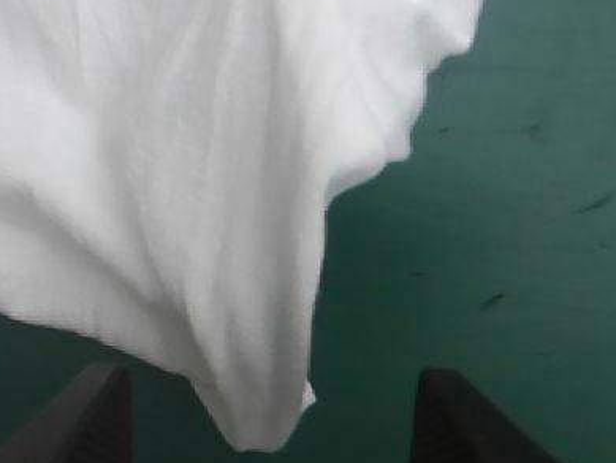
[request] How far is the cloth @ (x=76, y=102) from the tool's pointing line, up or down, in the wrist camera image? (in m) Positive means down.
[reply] -0.036
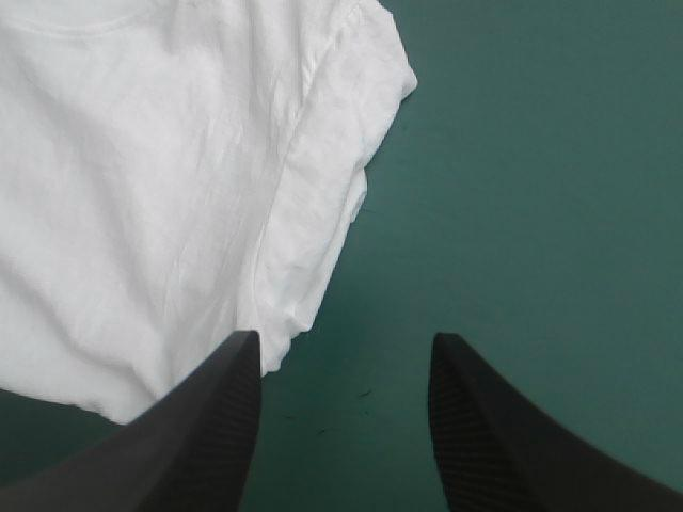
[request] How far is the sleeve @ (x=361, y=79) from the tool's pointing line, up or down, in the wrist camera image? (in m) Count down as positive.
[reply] -0.049
